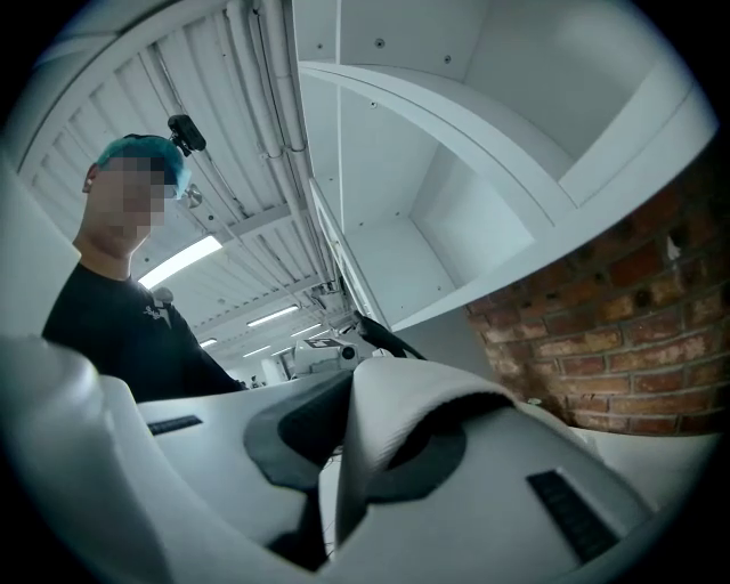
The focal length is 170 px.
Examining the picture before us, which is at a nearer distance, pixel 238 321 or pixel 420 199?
pixel 420 199

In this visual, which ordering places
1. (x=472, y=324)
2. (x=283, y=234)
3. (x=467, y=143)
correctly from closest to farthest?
1. (x=467, y=143)
2. (x=472, y=324)
3. (x=283, y=234)

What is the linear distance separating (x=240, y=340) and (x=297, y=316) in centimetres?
162.9

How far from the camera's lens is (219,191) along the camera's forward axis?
121.3 centimetres

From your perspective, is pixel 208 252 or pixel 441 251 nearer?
pixel 441 251

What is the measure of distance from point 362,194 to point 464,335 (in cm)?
46.7

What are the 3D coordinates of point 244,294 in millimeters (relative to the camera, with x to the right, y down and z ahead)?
(-2329, 98, 3035)

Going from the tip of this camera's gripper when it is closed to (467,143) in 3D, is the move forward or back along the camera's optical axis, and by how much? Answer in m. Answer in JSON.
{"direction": "back", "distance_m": 0.029}

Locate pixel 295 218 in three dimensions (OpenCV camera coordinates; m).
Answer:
(-0.639, -0.691, 1.535)

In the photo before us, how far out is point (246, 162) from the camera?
3.736 feet

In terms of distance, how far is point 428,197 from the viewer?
17.03 inches

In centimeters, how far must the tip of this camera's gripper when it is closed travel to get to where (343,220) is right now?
42.1

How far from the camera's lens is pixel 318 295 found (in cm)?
394.7

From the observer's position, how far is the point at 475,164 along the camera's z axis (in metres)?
0.081

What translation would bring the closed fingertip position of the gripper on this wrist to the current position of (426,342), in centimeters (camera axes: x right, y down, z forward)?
(17.4, 8.6, 31.9)

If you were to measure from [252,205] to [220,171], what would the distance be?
0.517m

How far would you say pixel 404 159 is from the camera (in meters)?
0.328

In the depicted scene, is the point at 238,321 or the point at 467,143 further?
the point at 238,321

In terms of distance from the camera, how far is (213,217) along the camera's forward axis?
1.394m

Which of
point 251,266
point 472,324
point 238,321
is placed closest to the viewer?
point 472,324

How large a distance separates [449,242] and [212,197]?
6.556 ft

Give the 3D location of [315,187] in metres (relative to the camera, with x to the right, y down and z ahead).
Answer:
(-0.178, -0.390, 0.589)

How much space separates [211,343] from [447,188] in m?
5.215

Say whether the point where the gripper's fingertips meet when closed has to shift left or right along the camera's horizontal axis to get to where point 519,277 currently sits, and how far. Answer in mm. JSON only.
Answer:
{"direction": "right", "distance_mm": 105}

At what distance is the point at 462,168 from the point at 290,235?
2.400 m

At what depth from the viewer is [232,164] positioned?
3.560 ft

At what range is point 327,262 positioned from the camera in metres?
2.609
